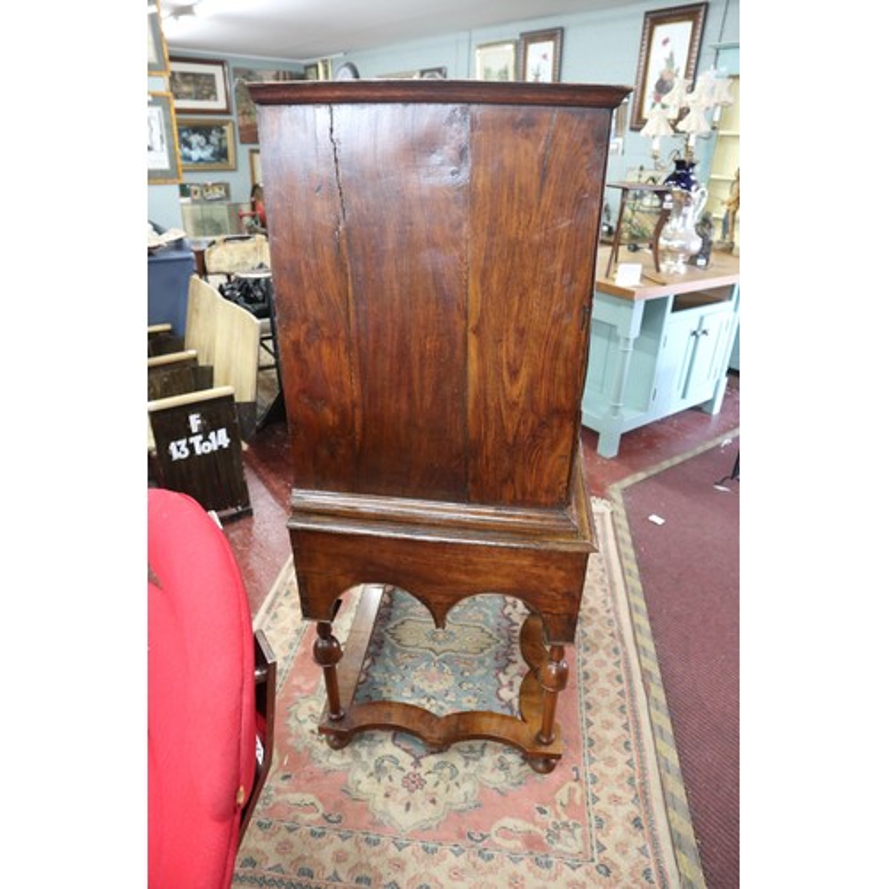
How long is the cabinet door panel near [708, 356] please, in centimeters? 49.2
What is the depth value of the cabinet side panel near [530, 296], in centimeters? 134.0
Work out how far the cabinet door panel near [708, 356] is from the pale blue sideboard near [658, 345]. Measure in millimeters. 497
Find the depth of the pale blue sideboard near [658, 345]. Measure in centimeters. 325.7
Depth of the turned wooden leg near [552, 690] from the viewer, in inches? 69.2
